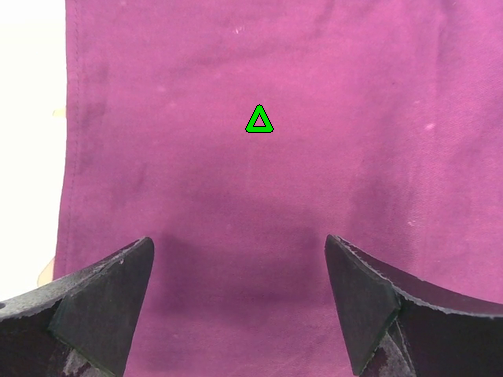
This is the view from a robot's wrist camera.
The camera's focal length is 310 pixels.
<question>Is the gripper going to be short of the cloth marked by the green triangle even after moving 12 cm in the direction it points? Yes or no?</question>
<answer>No.</answer>
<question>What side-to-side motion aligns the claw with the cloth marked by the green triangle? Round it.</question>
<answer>Right: 1 cm.</answer>
